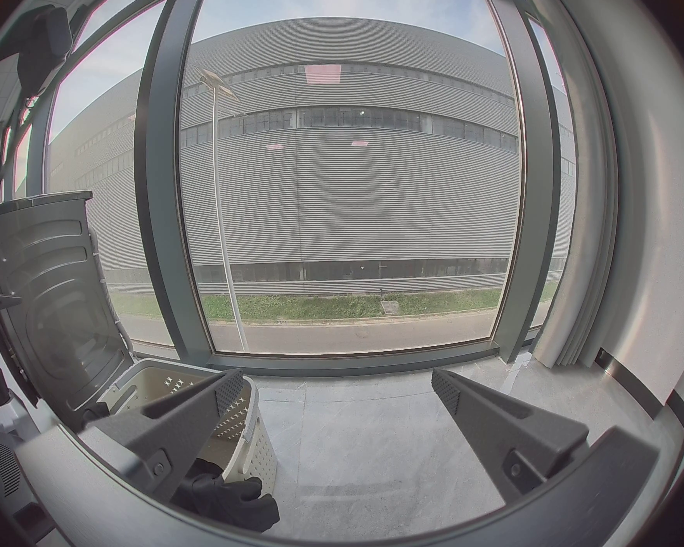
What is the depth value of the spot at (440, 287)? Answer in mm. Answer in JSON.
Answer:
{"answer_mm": 800}
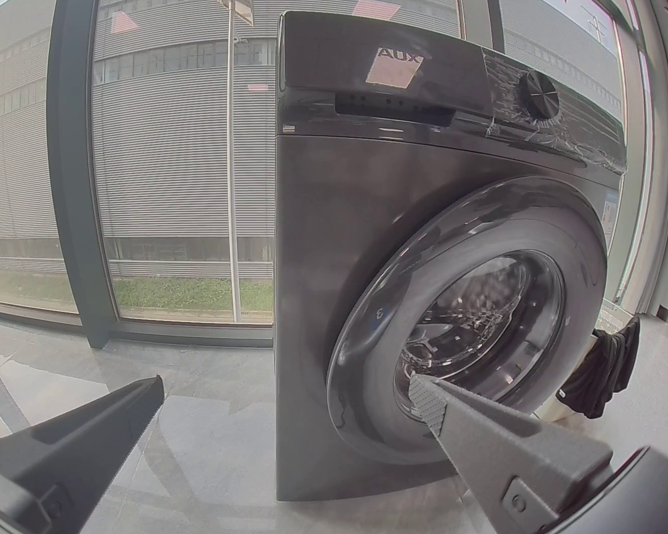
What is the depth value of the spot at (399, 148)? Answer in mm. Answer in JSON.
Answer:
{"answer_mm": 232}
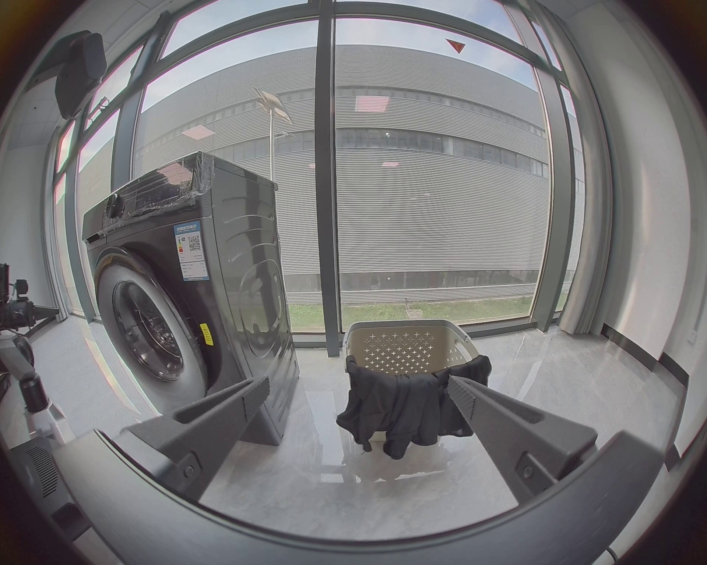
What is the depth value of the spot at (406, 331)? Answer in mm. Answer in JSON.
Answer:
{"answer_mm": 651}
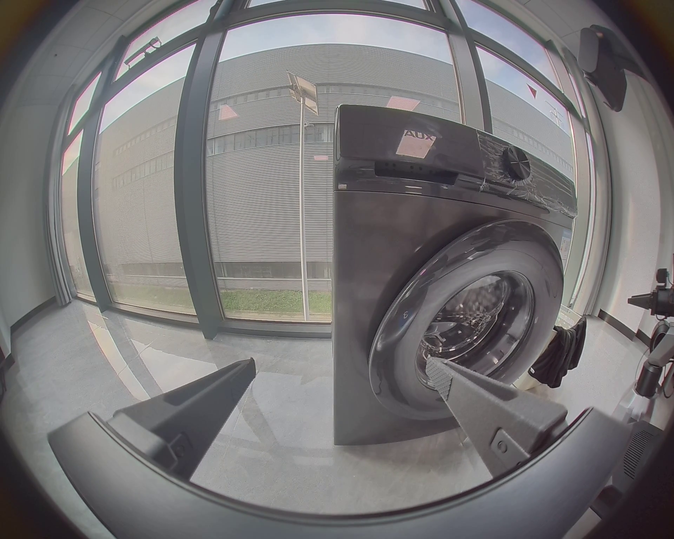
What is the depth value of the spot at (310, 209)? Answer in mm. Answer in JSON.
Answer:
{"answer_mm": 860}
